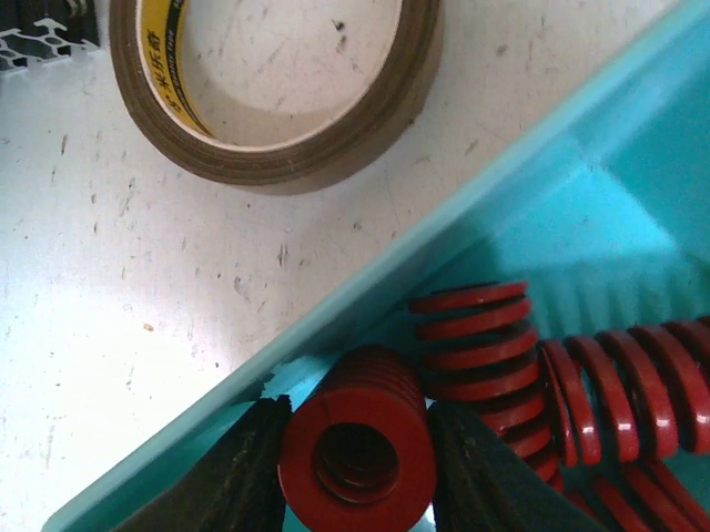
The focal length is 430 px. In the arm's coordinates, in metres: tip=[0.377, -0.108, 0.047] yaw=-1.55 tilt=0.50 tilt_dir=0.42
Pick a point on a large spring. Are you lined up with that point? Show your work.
Large spring: at (356, 464)
Going straight down, the gripper lands at: (365, 423)
Gap right in the picture ≈ 0.000 m
Gap up in the picture ≈ -0.006 m
Picture right, in the arm's axes = (cos(yaw), sin(yaw)) = (cos(-1.55), sin(-1.55)) = (0.021, -1.000)
Picture up, in the arm's axes = (-sin(yaw), cos(yaw)) = (1.000, 0.021)
Move = gap right · picture right + gap up · picture up = 0.000 · (0.021, -1.000) + (-0.006) · (1.000, 0.021) = (-0.006, 0.000) m
Target = tip + move = (0.377, -0.108) + (-0.006, 0.000) = (0.371, -0.108) m
Distance to move = √((-0.006)² + 0.000²) = 0.006 m
Lined up (within 0.02 m)? 0.006 < 0.02, so yes
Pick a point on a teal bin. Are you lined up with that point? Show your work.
Teal bin: at (590, 211)
Going straight down, the gripper lands at: (365, 423)
Gap right in the picture ≈ 0.056 m
Gap up in the picture ≈ 0.050 m
Picture right, in the arm's axes = (cos(yaw), sin(yaw)) = (cos(-1.55), sin(-1.55)) = (0.021, -1.000)
Picture up, in the arm's axes = (-sin(yaw), cos(yaw)) = (1.000, 0.021)
Move = gap right · picture right + gap up · picture up = 0.056 · (0.021, -1.000) + 0.050 · (1.000, 0.021) = (0.051, -0.055) m
Target = tip + move = (0.377, -0.108) + (0.051, -0.055) = (0.428, -0.163) m
Distance to move = √(0.051² + (-0.055)²) = 0.075 m
Lined up (within 0.02 m)? 0.075 ≥ 0.02, so no
